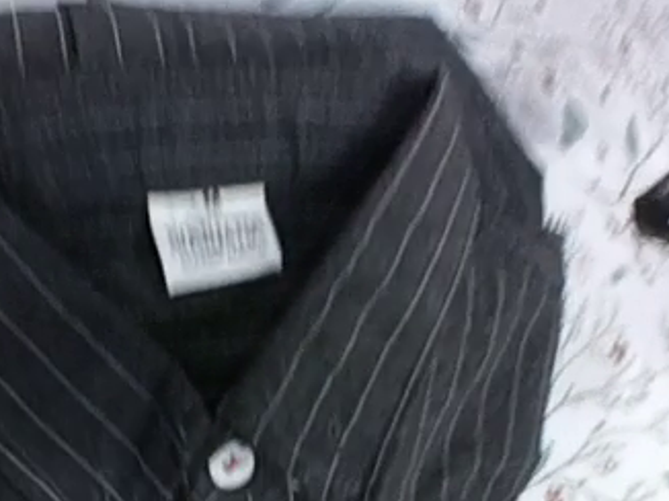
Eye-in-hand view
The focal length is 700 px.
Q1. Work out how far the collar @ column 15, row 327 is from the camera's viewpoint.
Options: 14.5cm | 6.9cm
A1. 14.5cm

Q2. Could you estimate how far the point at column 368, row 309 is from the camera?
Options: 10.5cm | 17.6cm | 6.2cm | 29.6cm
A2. 17.6cm

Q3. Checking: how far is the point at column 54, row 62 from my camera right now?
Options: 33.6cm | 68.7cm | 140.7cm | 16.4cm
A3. 16.4cm

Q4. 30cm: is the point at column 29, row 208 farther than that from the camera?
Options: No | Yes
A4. No

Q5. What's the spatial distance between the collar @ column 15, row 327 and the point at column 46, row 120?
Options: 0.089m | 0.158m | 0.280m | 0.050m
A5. 0.050m

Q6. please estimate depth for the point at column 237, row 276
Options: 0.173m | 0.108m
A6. 0.173m

